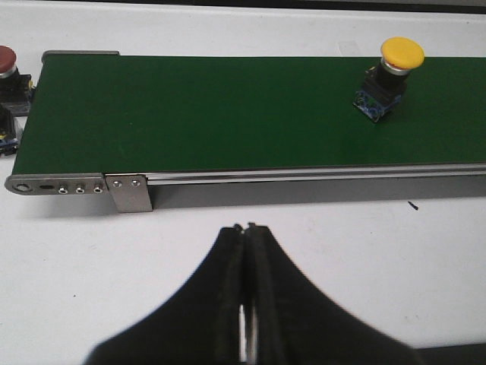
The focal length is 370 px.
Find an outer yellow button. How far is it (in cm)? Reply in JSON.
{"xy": [402, 52], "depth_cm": 32.8}
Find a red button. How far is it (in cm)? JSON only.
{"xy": [7, 55], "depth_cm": 38.0}
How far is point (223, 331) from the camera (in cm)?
6.6
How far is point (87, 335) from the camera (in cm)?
31.5
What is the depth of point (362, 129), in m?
0.37
